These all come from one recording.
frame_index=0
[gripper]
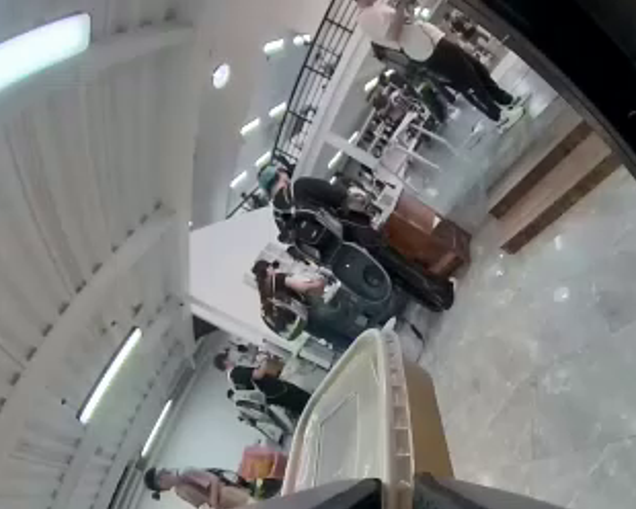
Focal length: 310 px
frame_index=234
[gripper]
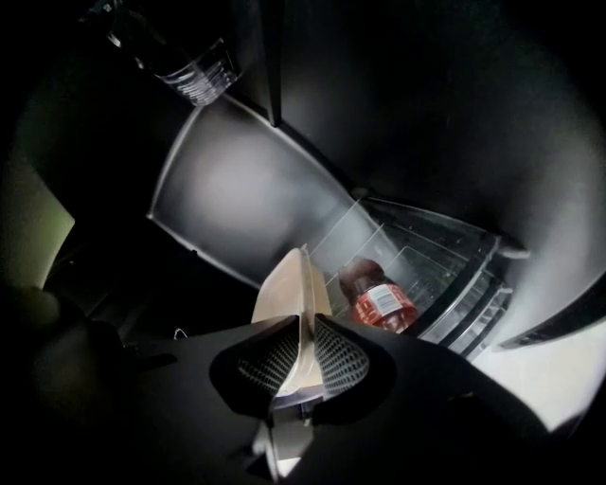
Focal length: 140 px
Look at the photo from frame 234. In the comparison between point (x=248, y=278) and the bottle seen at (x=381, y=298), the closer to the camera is the bottle seen at (x=381, y=298).
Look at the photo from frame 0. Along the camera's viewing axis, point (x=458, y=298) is 2.24 meters out.
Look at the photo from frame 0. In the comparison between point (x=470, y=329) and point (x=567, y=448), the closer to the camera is point (x=567, y=448).
